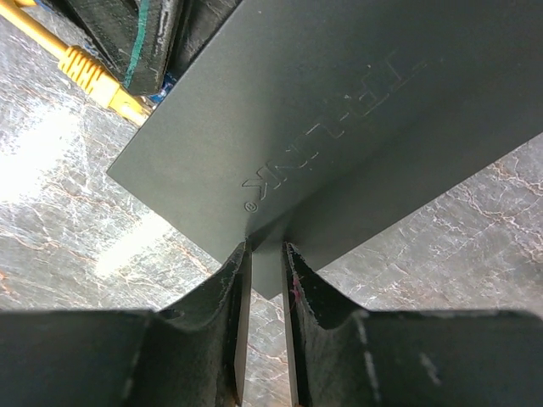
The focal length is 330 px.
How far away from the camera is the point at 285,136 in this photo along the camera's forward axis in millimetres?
125

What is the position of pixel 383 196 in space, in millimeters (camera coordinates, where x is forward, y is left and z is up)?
(135, -46, 3)

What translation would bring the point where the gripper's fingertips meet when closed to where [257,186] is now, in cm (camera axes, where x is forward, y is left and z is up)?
(-1.1, 0.3, 2.8)

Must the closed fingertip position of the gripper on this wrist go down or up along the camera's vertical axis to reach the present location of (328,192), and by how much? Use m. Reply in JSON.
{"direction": "up", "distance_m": 0.025}

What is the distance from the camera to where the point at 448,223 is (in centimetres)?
16.3

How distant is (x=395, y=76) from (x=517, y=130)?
0.163 feet

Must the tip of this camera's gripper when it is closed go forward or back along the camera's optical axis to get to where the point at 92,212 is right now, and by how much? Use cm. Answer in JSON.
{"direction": "forward", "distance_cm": 4.0}

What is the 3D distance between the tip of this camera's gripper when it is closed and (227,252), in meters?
0.021

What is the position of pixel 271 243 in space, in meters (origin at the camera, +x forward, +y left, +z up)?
(0.154, -0.001, -0.018)

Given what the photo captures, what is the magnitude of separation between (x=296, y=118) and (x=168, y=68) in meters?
0.061

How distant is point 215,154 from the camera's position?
0.434 ft

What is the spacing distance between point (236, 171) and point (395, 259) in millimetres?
102

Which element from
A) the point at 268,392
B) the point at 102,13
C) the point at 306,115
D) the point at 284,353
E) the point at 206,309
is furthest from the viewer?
the point at 268,392

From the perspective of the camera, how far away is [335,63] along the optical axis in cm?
11.0

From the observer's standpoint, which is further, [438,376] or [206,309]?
[206,309]

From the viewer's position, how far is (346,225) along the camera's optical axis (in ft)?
0.474

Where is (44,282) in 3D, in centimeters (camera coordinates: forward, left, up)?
(22.8, 15.7, -5.5)

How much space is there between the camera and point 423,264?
0.179 metres

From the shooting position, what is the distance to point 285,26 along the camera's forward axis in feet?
0.349

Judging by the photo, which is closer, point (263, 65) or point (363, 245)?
point (263, 65)

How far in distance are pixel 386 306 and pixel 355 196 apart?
0.316 feet

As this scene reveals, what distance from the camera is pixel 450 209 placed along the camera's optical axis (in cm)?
15.9

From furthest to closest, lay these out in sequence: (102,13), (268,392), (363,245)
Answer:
(268,392), (363,245), (102,13)

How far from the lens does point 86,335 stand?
3.2cm

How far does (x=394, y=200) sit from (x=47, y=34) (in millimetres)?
149

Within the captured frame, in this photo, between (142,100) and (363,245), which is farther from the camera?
(363,245)

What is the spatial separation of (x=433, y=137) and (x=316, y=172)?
44 mm
